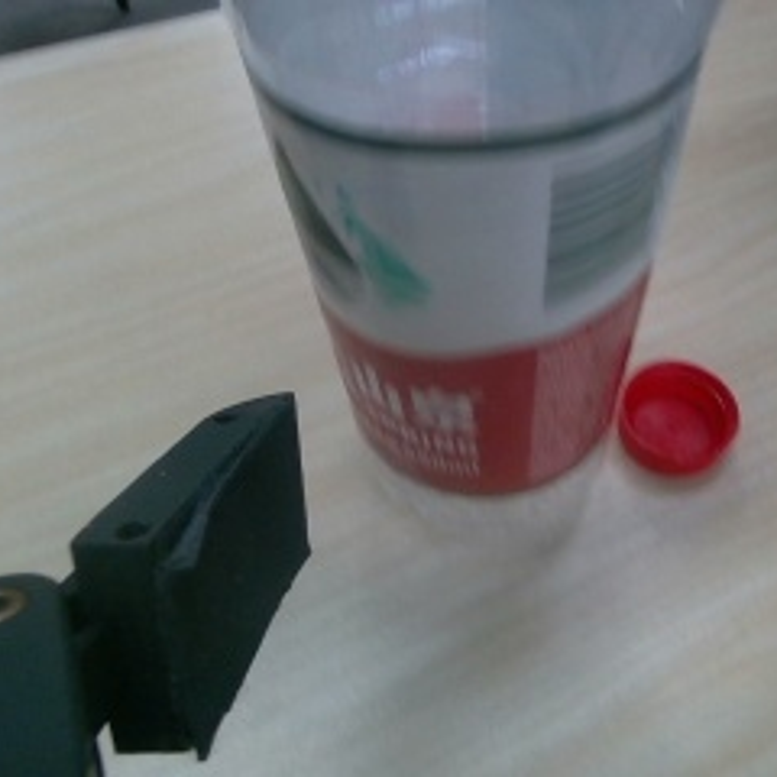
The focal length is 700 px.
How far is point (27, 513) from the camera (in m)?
0.18
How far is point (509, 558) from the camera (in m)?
0.18
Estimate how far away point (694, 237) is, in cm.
24.7
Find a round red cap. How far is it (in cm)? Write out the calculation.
Location: (678, 412)
Opposite edges: (679, 364), (679, 474)
Size in the image = 474 - 364 = 110 px
Real size ≈ 3.2 cm
Depth = focal length * real size / size in the image = 700 * 3.2 / 110 = 20.4 cm
